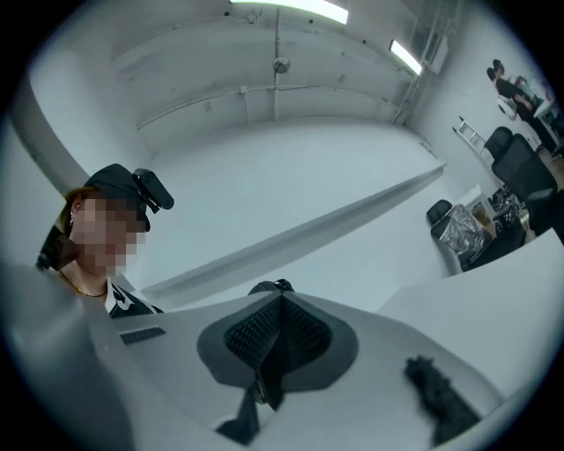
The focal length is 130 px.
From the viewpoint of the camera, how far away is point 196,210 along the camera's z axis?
0.83 meters

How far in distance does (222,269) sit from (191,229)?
326 millimetres

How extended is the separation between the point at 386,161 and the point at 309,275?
1.57 meters

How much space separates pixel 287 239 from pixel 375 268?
2.230 feet

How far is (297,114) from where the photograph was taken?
1.65m

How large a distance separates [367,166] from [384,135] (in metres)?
1.48

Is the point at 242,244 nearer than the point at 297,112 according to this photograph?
Yes

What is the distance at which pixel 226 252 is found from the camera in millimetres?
701

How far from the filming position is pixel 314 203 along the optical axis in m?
0.88

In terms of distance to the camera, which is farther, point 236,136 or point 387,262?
point 236,136

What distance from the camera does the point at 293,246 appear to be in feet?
2.92

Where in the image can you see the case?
(270, 288)

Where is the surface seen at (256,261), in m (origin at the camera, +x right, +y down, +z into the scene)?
(-0.179, 0.225, 0.833)

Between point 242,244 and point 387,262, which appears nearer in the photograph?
point 242,244

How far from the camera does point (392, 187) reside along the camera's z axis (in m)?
1.07

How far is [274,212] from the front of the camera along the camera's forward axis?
0.83 m

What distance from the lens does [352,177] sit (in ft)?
3.44

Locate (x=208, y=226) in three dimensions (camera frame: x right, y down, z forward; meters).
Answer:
(-0.480, 0.003, 0.772)
